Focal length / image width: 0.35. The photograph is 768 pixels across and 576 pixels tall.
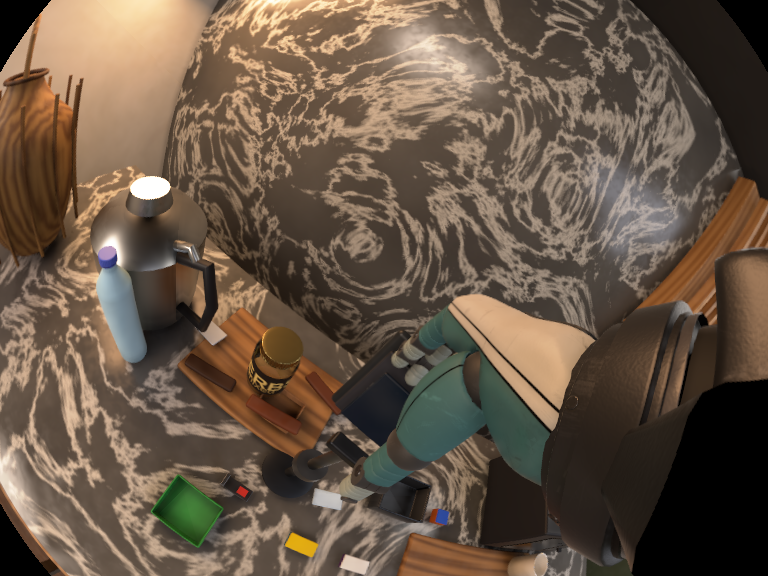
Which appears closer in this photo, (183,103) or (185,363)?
(185,363)

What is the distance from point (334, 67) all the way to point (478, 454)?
57.64 inches

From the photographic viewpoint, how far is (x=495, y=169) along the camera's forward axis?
2.616 ft

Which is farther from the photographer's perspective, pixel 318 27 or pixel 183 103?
pixel 183 103

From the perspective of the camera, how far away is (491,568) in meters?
0.390

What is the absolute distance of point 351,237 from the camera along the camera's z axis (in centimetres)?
108.9

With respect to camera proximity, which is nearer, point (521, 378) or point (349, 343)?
point (521, 378)

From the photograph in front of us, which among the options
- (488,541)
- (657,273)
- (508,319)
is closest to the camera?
(508,319)

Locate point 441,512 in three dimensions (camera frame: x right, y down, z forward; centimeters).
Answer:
(14.3, 55.7, 48.1)

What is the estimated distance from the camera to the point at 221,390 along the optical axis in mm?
449

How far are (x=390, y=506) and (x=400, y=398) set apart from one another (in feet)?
1.563

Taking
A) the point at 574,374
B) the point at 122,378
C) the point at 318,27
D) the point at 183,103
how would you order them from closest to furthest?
the point at 574,374, the point at 122,378, the point at 318,27, the point at 183,103

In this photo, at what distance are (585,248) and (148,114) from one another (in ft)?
7.423

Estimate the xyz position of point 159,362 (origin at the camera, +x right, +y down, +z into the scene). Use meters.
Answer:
(-0.475, 0.158, 0.404)

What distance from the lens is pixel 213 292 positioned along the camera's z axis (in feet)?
1.222

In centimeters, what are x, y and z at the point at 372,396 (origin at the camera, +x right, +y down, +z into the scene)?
(-1.0, 9.7, 22.4)

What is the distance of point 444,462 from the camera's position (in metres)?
0.628

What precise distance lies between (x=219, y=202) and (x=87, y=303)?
1.026m

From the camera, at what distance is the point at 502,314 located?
91 mm

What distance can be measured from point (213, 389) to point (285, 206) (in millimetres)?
887

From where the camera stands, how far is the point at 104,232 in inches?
10.16

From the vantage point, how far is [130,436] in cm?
27.2

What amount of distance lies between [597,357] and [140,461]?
60.8 centimetres
